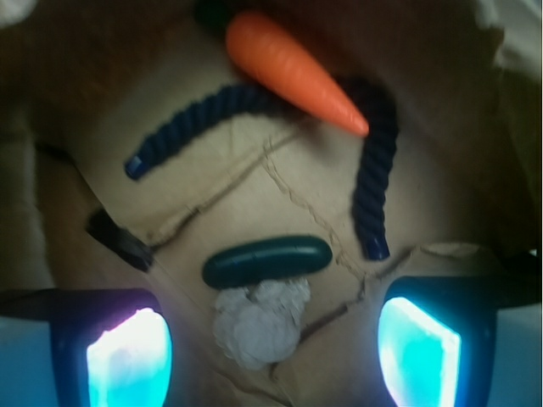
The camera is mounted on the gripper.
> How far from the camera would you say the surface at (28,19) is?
12.7cm
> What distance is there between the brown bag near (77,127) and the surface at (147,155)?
5.9cm
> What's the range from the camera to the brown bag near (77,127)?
18.2cm
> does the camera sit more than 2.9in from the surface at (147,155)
Yes
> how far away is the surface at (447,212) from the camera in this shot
16.6cm
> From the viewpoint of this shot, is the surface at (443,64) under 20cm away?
Yes
